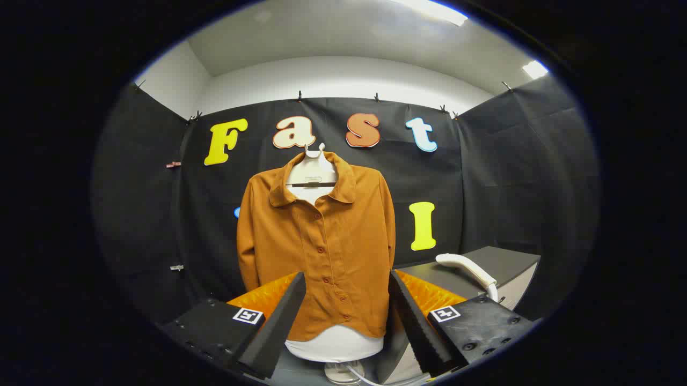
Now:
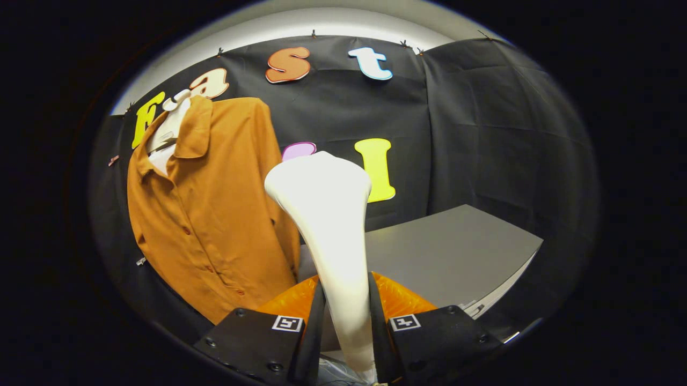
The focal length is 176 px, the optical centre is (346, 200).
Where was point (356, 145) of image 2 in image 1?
[410, 206]
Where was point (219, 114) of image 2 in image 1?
[359, 176]
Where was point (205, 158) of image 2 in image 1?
[351, 204]
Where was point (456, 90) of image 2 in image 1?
[483, 157]
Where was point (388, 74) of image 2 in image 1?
[434, 146]
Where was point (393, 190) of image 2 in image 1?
[434, 241]
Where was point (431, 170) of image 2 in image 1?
[462, 226]
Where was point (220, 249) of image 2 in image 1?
[345, 264]
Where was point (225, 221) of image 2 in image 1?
[356, 246]
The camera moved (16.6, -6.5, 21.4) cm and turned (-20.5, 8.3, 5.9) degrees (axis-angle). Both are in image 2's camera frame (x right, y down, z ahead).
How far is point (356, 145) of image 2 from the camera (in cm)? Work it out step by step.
In image 1: (410, 206)
Lens distortion: too large to triangulate
Depth ≈ 73.3 cm
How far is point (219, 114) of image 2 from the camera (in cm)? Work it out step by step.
In image 1: (359, 176)
Lens distortion: too large to triangulate
Depth ≈ 20.5 cm
